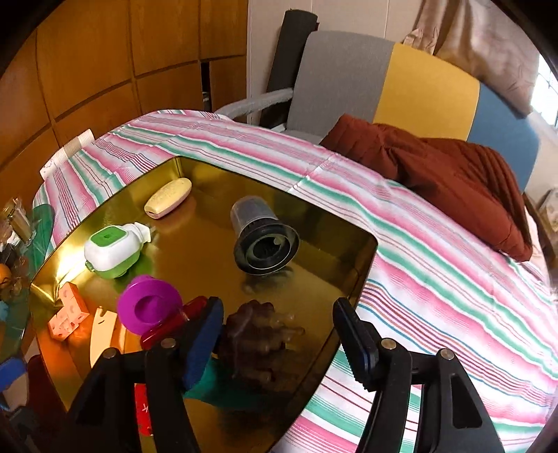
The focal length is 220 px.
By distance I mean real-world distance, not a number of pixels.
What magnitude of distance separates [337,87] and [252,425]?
3.140 ft

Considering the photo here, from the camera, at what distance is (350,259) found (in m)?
0.199

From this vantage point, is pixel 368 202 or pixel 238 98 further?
pixel 238 98

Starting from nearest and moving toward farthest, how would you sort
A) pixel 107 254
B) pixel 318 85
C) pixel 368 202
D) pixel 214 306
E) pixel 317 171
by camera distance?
pixel 214 306
pixel 107 254
pixel 368 202
pixel 317 171
pixel 318 85

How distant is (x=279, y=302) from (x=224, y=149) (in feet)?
0.960

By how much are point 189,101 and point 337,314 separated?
115.1 cm

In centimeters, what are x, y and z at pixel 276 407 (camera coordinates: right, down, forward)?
(-0.1, 12.0, 12.3)

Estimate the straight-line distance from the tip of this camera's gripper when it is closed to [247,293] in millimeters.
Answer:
64

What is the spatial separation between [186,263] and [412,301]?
0.236m

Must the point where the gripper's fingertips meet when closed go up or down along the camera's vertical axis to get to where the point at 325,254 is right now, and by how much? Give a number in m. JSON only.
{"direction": "up", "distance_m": 0.024}

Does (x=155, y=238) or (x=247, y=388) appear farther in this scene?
(x=155, y=238)

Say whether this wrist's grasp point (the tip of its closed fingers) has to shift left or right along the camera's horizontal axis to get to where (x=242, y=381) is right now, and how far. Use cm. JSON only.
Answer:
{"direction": "left", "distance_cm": 2.1}

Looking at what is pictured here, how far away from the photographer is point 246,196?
22.6 cm

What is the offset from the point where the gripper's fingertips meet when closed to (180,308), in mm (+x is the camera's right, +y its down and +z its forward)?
(-77, 15, 20)

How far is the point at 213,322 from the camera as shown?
96 mm

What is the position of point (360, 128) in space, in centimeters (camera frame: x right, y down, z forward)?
(14.5, -20.0, 31.5)

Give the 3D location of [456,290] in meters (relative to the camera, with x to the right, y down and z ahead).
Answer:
(0.224, 0.060, 0.195)

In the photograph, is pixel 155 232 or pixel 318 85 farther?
pixel 318 85

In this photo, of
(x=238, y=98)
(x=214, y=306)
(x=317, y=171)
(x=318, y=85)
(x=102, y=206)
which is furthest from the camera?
(x=238, y=98)

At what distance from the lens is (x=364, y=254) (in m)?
0.178

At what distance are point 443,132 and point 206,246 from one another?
0.837 meters

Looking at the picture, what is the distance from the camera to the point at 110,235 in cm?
15.5

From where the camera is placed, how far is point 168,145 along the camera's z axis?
372 mm

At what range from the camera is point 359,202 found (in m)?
0.271

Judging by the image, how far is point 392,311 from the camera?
0.576 feet

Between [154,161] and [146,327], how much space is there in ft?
1.055

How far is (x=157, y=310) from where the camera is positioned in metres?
0.143
